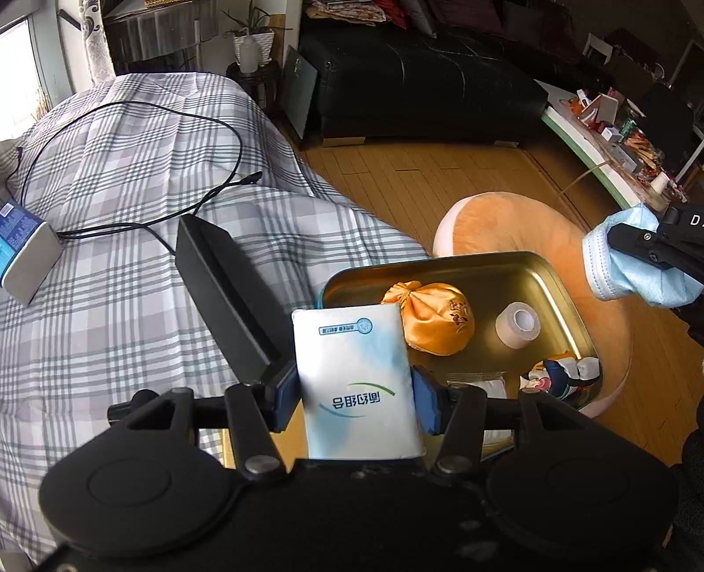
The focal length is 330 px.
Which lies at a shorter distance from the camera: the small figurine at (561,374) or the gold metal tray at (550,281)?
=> the small figurine
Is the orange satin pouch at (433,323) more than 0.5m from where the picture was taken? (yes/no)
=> no
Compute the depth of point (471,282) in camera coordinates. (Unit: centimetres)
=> 37.0cm
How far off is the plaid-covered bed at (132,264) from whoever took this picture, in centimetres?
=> 29.7cm
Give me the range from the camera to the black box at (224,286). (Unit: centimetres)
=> 23.4cm
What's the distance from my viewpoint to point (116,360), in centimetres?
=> 24.4cm
